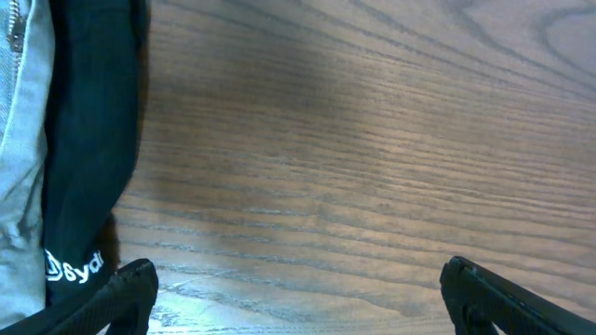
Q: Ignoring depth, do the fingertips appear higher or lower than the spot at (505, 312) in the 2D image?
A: higher
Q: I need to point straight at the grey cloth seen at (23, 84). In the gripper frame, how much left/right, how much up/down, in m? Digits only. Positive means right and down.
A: (-0.127, -0.046)
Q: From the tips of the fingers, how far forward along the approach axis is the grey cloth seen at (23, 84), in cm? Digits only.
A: 6.9
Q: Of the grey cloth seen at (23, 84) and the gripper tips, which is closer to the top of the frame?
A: the grey cloth seen at (23, 84)
